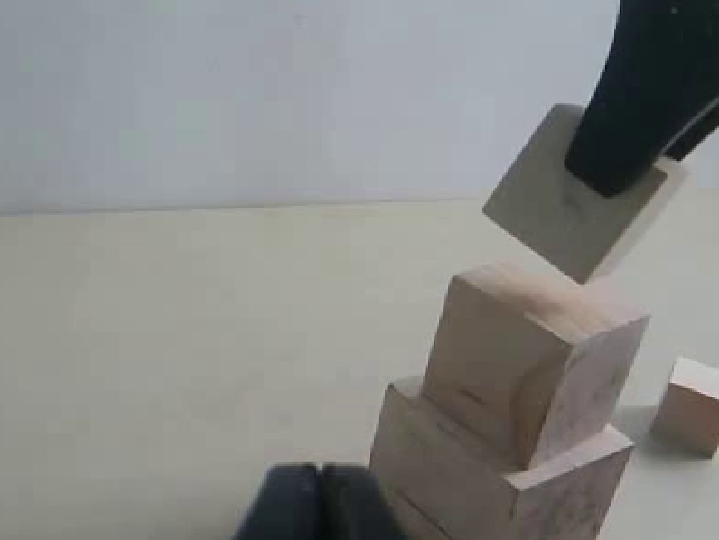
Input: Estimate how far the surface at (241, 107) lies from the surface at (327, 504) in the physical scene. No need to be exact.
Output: 67 centimetres
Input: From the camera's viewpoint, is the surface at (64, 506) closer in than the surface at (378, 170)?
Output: yep
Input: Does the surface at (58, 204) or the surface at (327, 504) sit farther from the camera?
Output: the surface at (58, 204)
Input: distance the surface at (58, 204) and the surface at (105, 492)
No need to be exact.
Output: 35 centimetres
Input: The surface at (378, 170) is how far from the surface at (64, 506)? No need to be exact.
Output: 51 centimetres
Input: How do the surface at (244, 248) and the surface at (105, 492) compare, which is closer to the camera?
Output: the surface at (105, 492)
